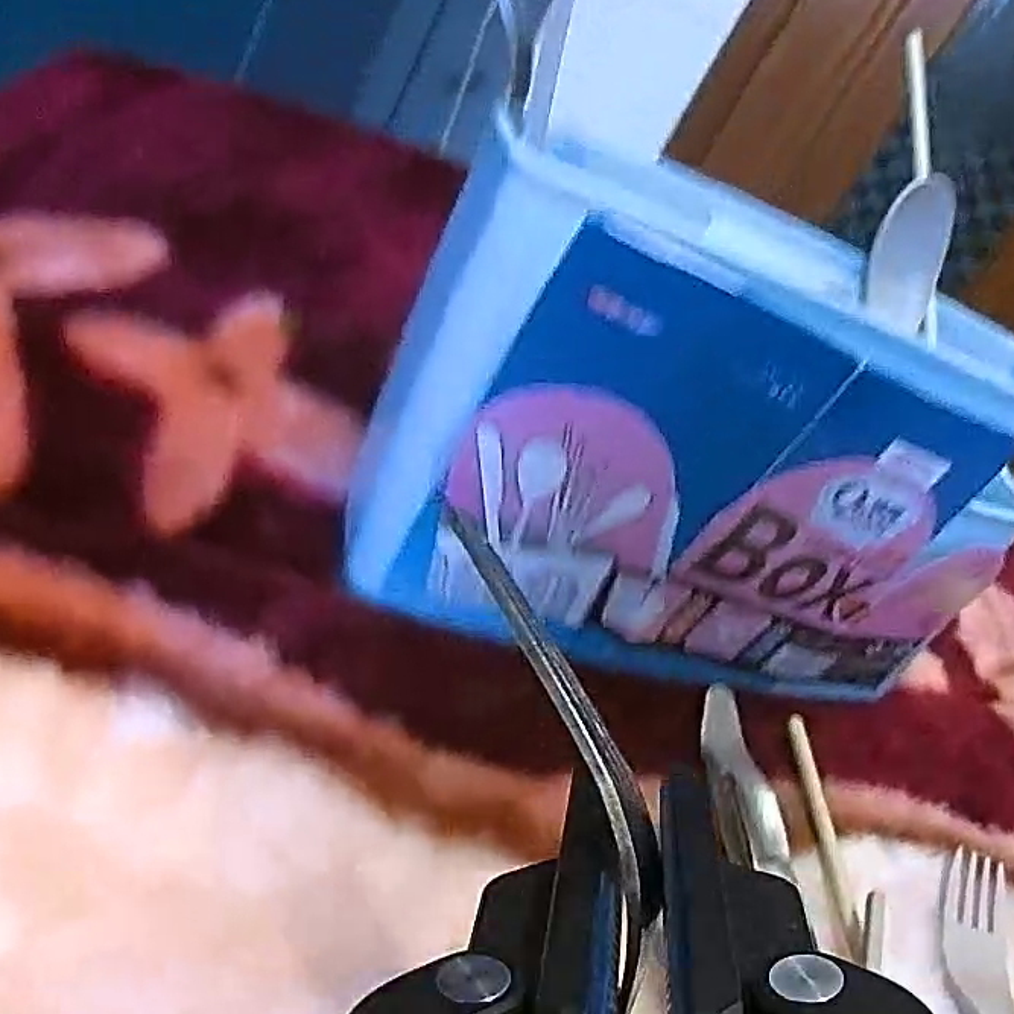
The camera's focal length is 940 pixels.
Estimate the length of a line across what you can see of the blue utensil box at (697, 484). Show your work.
Real size ≈ 13.6 cm
Edges: (649, 677), (768, 205)
Size in the image = √((768 - 649)² + (677 - 205)²) = 487 px
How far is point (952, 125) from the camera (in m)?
1.344
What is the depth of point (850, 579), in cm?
24.4
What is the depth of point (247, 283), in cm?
29.5
